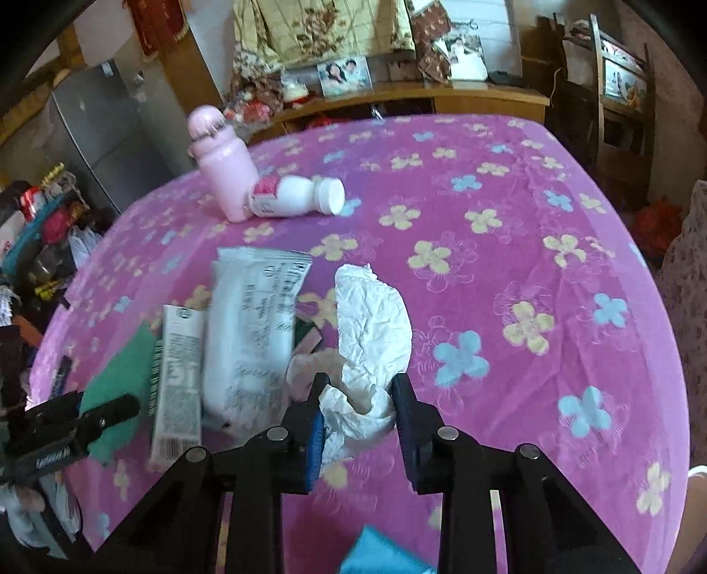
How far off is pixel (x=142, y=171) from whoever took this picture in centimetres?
Around 119.1 centimetres

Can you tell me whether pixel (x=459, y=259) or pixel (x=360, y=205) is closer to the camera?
Pixel (x=459, y=259)

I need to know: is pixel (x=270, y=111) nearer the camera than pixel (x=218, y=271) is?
Nope

